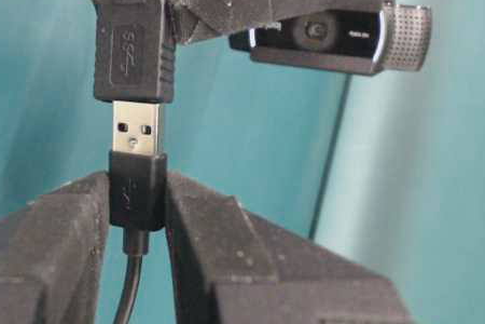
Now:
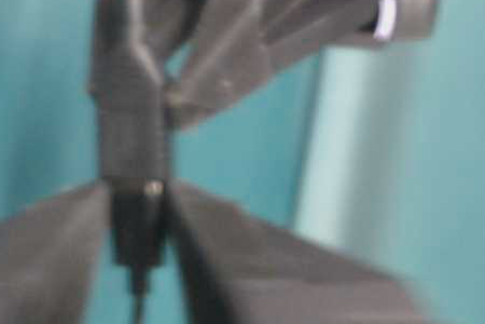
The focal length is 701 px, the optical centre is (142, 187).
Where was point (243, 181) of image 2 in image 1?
[262, 213]
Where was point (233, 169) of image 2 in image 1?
[254, 199]
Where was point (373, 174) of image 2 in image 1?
[383, 223]
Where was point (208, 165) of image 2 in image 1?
[232, 193]
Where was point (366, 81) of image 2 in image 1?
[385, 133]
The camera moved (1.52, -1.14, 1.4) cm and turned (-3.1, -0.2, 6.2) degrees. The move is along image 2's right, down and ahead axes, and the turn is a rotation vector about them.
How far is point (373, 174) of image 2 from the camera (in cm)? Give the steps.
Match in image 1: (383, 223)
Lens distortion: small
With the camera's turn undone = (383, 223) rotated by (3.1, 0.2, -6.2) degrees = (386, 159)
Parallax in y = 159 - 174 = -15 px
Pixels from centre = 159 - 187 = -28 px
Depth = (focal length · move down - pixels from centre · move ahead) / parallax = (701 · (-1.14) - (-28) · 1.4) / (-15) = (-799.14 - (-39.2)) / (-15) = -759.94 / (-15) = 50.7 cm
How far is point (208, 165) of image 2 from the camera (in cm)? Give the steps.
Match in image 1: (232, 193)
Lens distortion: small
With the camera's turn undone = (232, 193) rotated by (3.1, 0.2, -6.2) degrees = (233, 145)
Parallax in x = 233 - 208 = 25 px
Pixels from centre = 233 - 142 = 91 px
Depth = (focal length · move right - pixels from centre · move ahead) / parallax = (701 · 1.52 - 91 · 1.4) / 25 = (1065.52 - 127.4) / 25 = 938.12 / 25 = 37.5 cm
